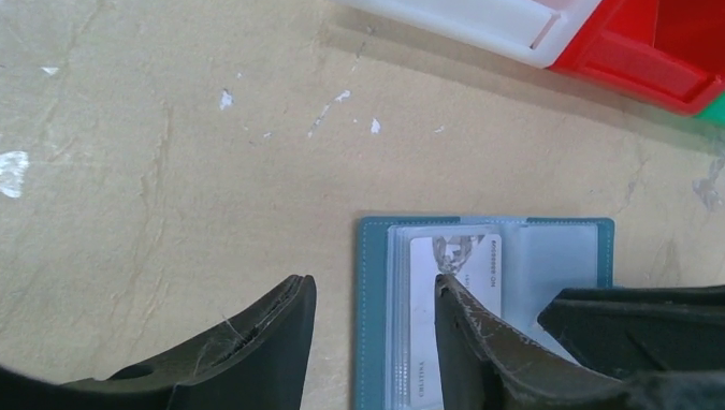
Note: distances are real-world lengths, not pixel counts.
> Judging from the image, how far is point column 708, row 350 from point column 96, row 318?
9.4 in
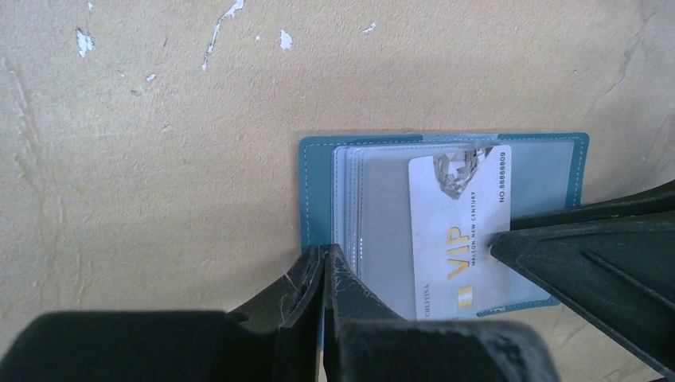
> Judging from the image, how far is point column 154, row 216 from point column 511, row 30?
7.2 in
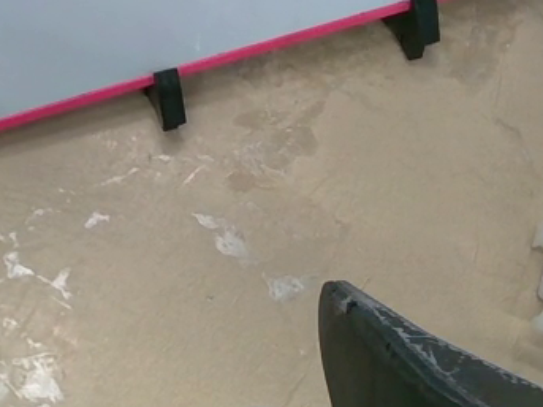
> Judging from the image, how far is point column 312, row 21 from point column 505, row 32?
5.3 in
